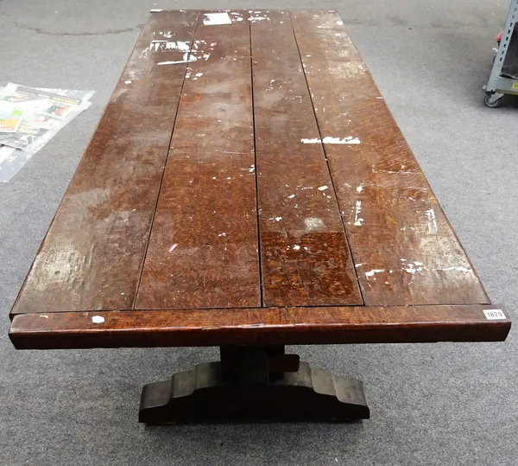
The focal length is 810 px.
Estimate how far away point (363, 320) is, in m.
1.481
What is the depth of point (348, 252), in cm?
161.3
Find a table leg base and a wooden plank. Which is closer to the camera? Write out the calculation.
Table leg base: at (251, 398), depth ~ 198.7 cm
Wooden plank: at (258, 325), depth ~ 147.3 cm
Comparison: 147.3 < 198.7
Answer: wooden plank
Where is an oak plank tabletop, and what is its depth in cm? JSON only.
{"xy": [248, 203], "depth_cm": 174.5}
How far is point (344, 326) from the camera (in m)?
1.473
